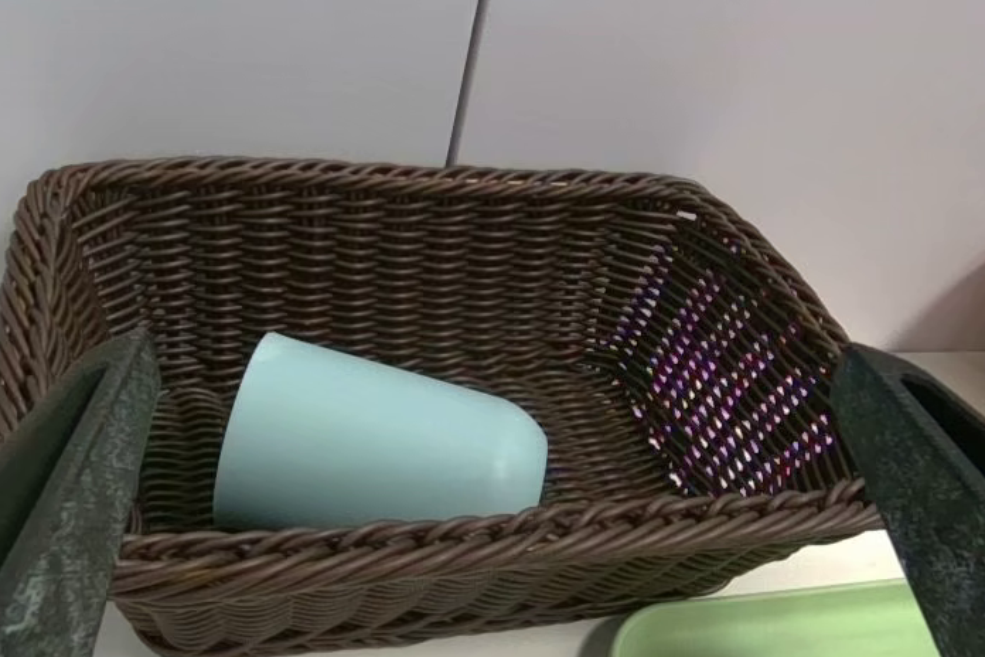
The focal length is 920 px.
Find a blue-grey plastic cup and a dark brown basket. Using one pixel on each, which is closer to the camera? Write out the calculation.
Blue-grey plastic cup: at (363, 441), depth ≈ 29.5 cm
Dark brown basket: at (576, 289), depth ≈ 43.2 cm
Depths: 29.5 < 43.2
Answer: blue-grey plastic cup
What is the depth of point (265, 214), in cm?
36.9
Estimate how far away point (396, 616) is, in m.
0.315
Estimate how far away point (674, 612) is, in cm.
34.5
